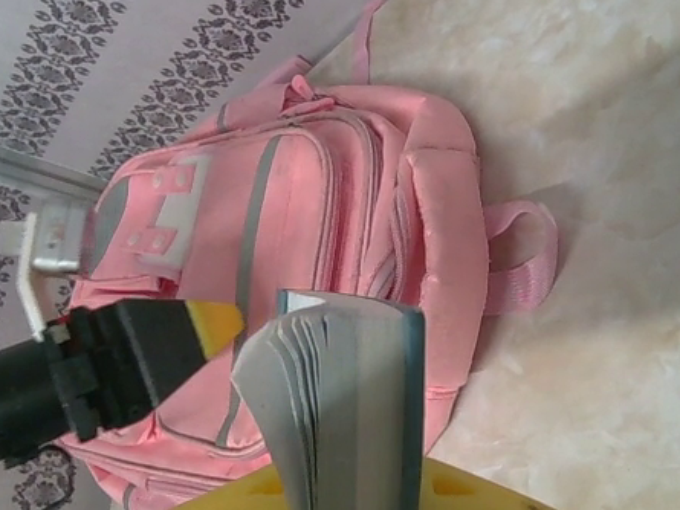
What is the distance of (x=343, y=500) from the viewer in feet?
0.216

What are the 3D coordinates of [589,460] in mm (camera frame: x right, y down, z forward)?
(115, 95, 272)

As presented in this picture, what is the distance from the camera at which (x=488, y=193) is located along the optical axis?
0.369 m

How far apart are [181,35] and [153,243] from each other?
26.1cm

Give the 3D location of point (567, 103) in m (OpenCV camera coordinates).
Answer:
(0.129, -0.086, 0.337)

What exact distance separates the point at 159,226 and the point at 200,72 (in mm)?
258

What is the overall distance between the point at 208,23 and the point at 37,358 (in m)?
0.424

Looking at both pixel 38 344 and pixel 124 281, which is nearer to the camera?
pixel 38 344

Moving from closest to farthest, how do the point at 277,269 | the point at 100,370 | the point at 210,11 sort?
the point at 100,370
the point at 277,269
the point at 210,11

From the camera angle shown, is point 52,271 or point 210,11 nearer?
point 52,271

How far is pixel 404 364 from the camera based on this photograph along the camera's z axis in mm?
68

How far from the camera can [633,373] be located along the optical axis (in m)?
0.266

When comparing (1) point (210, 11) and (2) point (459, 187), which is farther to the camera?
(1) point (210, 11)

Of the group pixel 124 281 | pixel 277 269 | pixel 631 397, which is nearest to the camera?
pixel 631 397

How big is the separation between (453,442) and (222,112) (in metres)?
0.392

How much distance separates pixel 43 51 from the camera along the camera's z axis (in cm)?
66.4

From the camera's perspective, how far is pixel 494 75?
1.289ft

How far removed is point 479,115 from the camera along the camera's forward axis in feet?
1.295

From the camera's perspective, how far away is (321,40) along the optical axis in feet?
2.055

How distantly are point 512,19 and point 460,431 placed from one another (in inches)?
10.44

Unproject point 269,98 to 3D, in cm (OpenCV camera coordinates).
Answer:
(-6.4, -14.3, 55.4)

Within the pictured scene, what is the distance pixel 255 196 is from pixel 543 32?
8.31 inches

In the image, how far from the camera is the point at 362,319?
0.223 ft
